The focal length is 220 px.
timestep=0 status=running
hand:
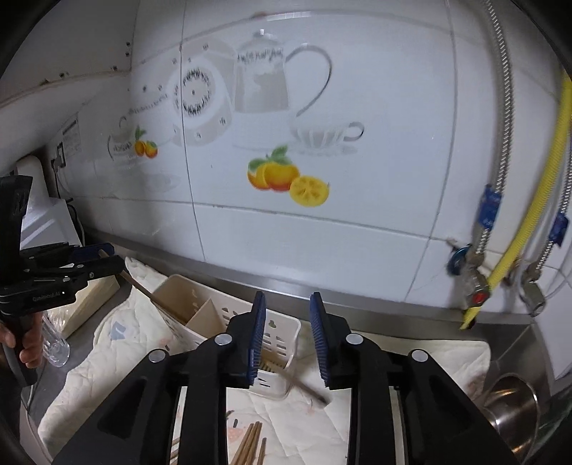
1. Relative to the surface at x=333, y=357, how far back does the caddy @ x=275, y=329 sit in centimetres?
17.9 cm
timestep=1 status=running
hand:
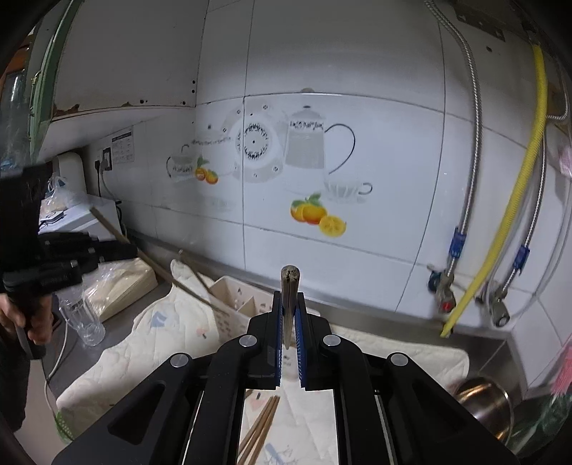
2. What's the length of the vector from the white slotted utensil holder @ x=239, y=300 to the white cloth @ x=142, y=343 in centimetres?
25.9 cm
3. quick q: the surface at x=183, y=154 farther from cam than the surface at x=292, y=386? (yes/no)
Yes
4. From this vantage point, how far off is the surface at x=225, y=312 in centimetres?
35.0 cm
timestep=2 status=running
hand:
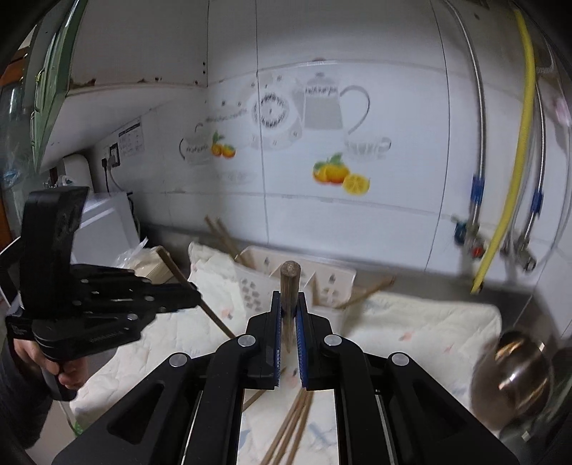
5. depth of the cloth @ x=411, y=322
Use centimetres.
36.0 cm
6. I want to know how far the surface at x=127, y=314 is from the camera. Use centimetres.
11.8 cm
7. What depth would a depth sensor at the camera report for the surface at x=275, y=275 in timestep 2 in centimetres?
38.1 cm
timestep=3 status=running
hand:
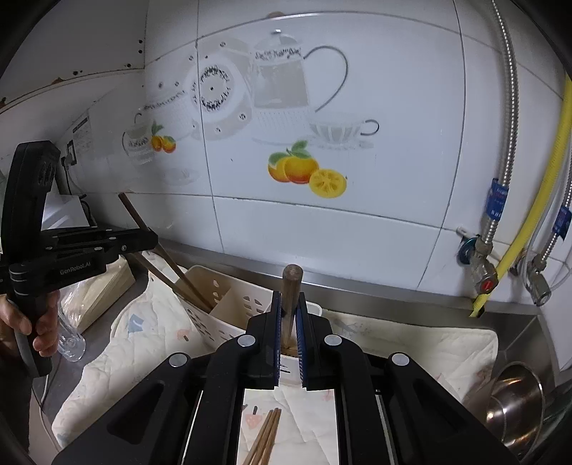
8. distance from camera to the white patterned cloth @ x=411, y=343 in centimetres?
29.1 cm
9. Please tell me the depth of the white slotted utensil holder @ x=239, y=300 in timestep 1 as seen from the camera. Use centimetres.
41.3 cm
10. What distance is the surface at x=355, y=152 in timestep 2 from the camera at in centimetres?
32.5 cm
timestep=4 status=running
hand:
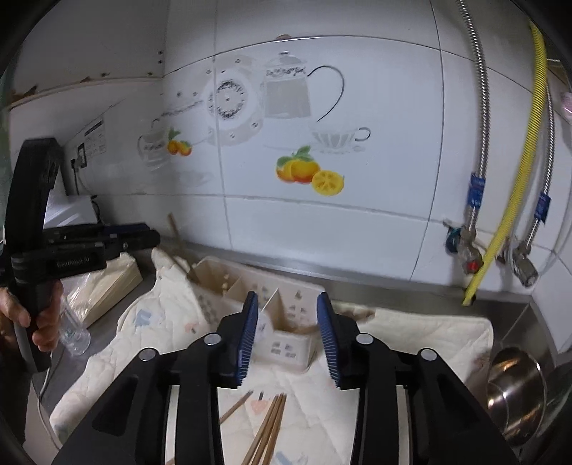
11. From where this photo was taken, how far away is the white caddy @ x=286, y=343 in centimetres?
27.0 cm
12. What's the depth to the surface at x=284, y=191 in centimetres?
32.6 cm
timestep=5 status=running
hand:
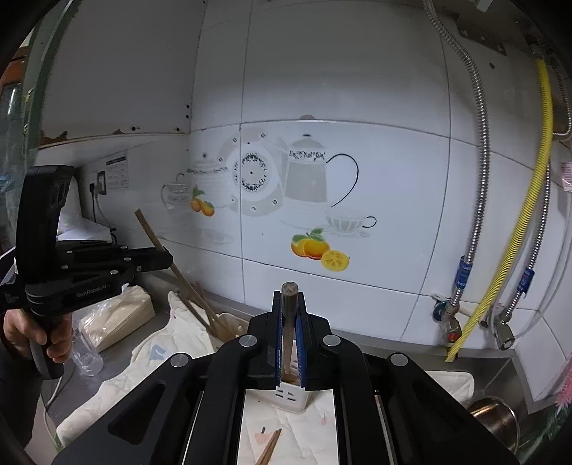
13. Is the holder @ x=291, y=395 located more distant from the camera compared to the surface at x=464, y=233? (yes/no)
Yes
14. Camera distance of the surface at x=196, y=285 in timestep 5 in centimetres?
50.9 cm
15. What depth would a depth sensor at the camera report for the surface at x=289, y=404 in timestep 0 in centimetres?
25.9 cm
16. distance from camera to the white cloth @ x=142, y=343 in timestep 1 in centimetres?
38.1 cm
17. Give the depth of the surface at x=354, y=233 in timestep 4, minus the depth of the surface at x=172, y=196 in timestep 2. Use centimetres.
-22.4 cm
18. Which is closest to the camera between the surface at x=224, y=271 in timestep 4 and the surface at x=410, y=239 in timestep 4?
The surface at x=410, y=239 in timestep 4
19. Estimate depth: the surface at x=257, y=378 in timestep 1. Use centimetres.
6.2 cm
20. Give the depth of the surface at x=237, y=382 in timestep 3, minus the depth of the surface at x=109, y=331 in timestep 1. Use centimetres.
-33.7 cm
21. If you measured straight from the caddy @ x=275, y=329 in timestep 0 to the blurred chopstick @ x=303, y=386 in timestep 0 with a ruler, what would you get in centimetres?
12.0 cm
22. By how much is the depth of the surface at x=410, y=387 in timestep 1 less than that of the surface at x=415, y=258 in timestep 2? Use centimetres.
31.2 cm
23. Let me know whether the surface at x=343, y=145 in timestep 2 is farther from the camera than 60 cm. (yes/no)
No
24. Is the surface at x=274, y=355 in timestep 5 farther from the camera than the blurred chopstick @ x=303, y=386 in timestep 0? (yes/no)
No
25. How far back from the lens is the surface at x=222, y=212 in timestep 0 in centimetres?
30.2 cm
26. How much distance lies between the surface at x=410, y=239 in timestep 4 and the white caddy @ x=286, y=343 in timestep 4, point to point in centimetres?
23.3 cm
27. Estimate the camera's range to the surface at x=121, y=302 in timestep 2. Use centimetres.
12.2 cm
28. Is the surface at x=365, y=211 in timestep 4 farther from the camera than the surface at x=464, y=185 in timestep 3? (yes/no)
Yes
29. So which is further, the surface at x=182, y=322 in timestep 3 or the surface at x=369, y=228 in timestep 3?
The surface at x=182, y=322 in timestep 3
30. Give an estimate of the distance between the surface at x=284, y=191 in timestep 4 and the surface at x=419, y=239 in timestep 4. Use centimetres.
21.8 cm
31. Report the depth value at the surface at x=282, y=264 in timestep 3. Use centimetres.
35.3 cm
